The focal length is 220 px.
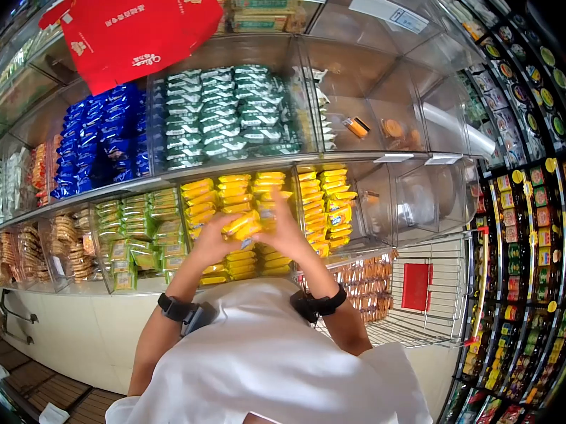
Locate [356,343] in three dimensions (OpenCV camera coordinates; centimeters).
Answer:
(13.8, 24.0, 33.0)

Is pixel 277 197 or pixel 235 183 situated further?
pixel 235 183

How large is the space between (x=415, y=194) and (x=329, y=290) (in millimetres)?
698

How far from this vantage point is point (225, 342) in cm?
23.3

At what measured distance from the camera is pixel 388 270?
3.161ft

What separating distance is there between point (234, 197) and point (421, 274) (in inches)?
33.42

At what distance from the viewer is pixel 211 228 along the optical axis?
35.8cm

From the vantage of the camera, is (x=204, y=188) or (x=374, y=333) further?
(x=374, y=333)

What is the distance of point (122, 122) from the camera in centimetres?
33.6

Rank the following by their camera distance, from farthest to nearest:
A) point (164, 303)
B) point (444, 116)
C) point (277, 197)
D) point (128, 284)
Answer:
point (444, 116) → point (128, 284) → point (277, 197) → point (164, 303)

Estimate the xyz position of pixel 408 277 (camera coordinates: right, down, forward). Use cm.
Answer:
(58.8, 30.0, 86.0)

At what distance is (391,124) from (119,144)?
76.4 cm

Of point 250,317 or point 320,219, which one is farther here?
point 320,219

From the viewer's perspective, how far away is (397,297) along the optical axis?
0.90 metres

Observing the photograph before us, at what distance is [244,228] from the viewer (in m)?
0.41

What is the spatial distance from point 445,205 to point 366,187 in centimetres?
50.3

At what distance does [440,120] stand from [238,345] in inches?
32.93

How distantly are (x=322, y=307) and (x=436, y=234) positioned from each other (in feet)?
2.17

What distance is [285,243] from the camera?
0.38 metres

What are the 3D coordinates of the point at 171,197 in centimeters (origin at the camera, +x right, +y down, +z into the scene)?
(-28.8, -3.8, 50.9)

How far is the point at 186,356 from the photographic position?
0.628ft

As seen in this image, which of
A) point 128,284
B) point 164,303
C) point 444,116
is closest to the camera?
point 164,303

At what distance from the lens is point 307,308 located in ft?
1.30
